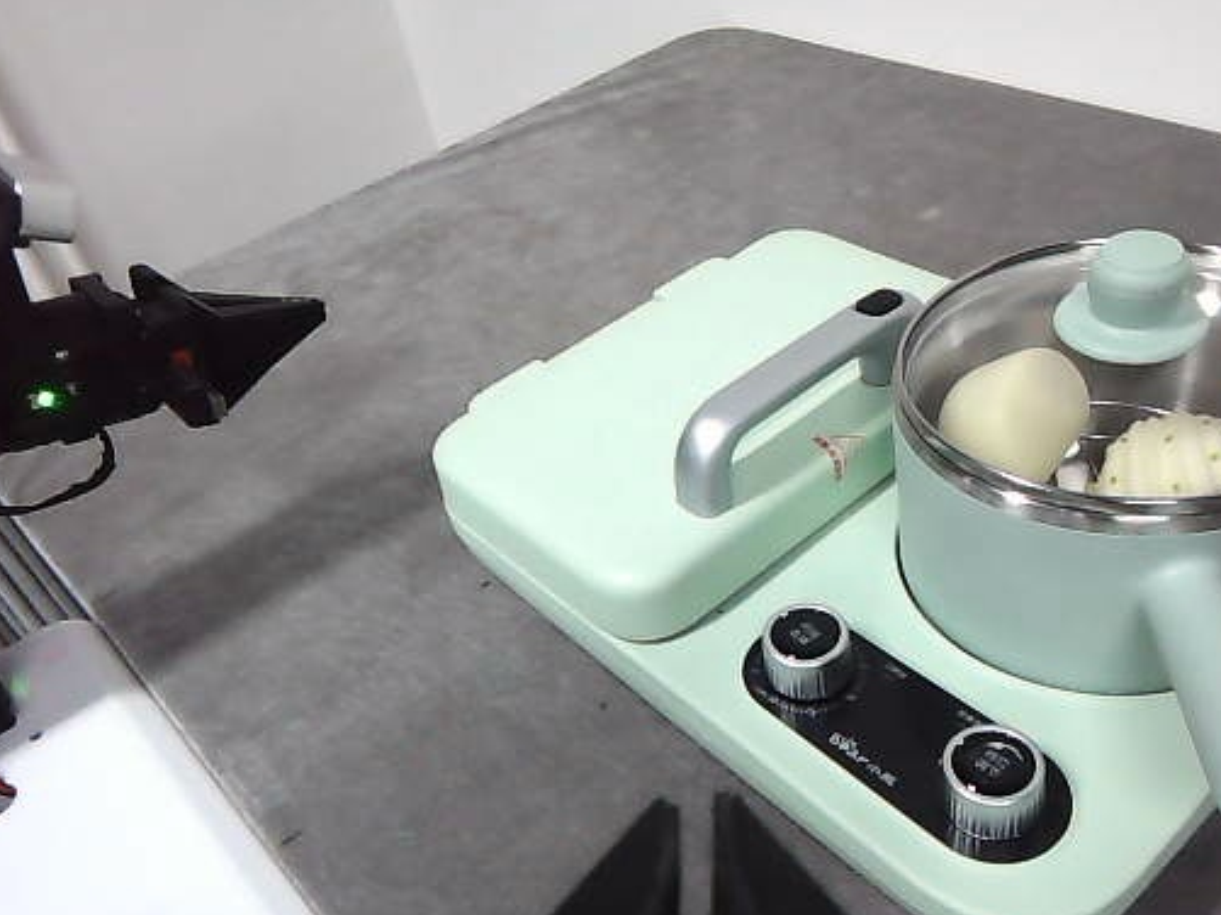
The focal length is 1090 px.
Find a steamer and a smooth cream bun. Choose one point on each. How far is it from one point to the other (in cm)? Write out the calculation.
Steamer: pixel (1088, 563), depth ~ 35.3 cm
Smooth cream bun: pixel (1013, 412), depth ~ 41.5 cm
Difference across the image ~ 5.8 cm
Depth difference = 41.5 - 35.3 = 6.2 cm
Straight-line distance = sqrt(difference across the image**2 + depth difference**2) = sqrt(5.8**2 + 6.2**2) = 8.5 cm
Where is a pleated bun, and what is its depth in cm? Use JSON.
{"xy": [1173, 453], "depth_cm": 38.1}
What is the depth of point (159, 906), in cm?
45.4
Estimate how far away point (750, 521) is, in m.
0.44
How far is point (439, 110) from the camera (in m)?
1.59
